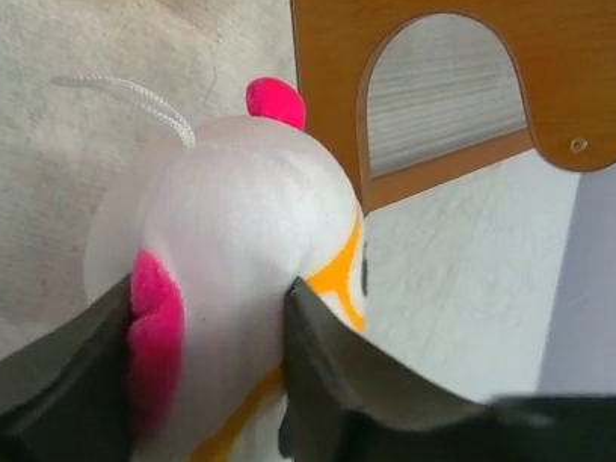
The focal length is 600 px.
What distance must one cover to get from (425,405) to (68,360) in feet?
0.171

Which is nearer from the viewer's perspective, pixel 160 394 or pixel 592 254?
pixel 160 394

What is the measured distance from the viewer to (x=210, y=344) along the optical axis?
132mm

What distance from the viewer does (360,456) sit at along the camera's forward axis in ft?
0.206

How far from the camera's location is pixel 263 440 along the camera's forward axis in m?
0.143

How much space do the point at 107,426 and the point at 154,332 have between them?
0.026m

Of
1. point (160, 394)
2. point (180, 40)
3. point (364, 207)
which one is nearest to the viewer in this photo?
point (160, 394)

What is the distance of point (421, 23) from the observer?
0.445m

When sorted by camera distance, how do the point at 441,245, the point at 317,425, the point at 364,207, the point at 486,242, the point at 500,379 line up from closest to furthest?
the point at 317,425 < the point at 364,207 < the point at 441,245 < the point at 486,242 < the point at 500,379

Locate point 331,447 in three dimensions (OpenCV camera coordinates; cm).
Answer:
(0.3, 2.8, 7.7)

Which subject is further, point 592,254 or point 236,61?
point 592,254

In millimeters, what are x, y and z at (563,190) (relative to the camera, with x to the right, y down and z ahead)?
(287, -46, 704)

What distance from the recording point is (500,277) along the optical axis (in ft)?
1.970

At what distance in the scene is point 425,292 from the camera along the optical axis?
49.5 centimetres

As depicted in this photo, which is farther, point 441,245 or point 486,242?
point 486,242

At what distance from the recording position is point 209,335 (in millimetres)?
132

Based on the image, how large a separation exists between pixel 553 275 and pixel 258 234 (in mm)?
643

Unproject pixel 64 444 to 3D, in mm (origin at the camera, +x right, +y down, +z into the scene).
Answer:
(-33, 29, 78)

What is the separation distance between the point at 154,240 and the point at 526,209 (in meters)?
0.555

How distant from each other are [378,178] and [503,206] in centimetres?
24.8

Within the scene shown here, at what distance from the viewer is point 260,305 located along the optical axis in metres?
0.136

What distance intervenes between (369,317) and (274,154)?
0.301 metres

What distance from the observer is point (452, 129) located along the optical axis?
0.496 meters
